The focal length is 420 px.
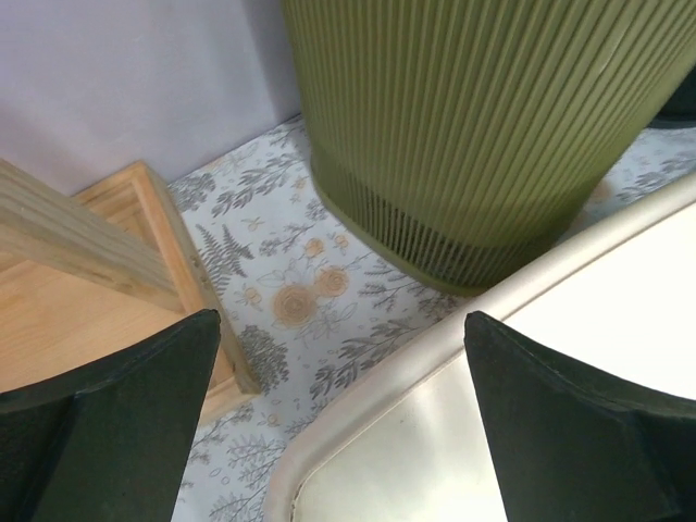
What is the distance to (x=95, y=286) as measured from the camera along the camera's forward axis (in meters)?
0.407

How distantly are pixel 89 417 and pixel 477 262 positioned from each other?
27.3 centimetres

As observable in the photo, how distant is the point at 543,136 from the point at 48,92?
0.322 metres

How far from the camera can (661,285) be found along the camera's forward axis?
175mm

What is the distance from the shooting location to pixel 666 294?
0.570 ft

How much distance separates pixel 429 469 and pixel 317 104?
0.215 meters

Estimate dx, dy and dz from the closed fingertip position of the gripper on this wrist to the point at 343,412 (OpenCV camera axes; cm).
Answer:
(0.1, 4.2, 2.7)

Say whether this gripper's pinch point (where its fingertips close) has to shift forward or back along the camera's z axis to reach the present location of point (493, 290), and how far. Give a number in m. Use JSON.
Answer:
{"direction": "forward", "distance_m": 0.039}

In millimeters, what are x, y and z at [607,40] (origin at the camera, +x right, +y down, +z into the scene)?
(81, -72, 132)

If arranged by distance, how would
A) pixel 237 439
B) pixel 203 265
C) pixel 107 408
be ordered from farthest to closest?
pixel 203 265, pixel 237 439, pixel 107 408

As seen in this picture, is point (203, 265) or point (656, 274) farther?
point (203, 265)

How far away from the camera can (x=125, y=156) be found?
0.378 m

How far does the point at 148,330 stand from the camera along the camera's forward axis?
15.35 inches

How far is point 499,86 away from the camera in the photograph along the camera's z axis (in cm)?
15.9

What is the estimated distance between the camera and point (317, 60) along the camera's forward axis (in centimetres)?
22.2

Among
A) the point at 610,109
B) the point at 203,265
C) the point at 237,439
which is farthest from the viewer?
the point at 203,265

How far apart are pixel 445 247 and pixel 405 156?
3.59 inches

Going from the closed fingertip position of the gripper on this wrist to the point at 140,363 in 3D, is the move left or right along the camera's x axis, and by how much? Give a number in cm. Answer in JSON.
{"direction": "left", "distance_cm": 4.4}

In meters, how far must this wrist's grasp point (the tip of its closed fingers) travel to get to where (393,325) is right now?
0.232

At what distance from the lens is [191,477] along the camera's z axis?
0.355 m

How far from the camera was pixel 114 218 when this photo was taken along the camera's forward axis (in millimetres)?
416

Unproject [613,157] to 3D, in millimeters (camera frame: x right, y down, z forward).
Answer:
(133, -55, 211)

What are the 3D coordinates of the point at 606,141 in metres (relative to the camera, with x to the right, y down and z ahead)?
(0.114, -0.056, 0.187)

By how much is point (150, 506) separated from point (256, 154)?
383 mm

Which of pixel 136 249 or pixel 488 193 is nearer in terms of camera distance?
pixel 488 193

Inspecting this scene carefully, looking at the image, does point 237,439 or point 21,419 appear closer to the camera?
point 21,419
